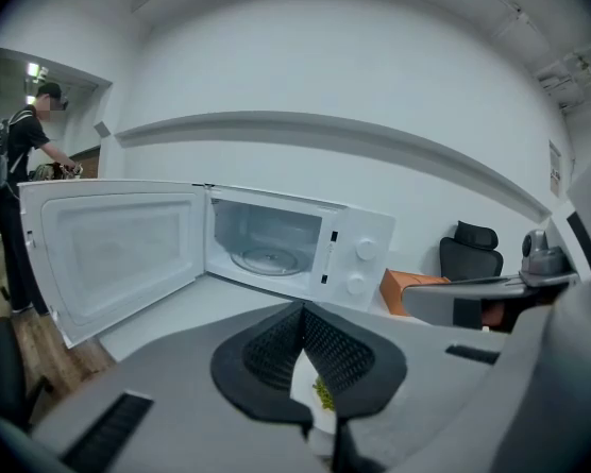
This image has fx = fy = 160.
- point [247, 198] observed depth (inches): 13.7
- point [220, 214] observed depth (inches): 18.1
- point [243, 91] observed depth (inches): 30.6
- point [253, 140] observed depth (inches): 38.8
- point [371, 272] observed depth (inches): 11.8
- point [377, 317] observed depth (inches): 14.3
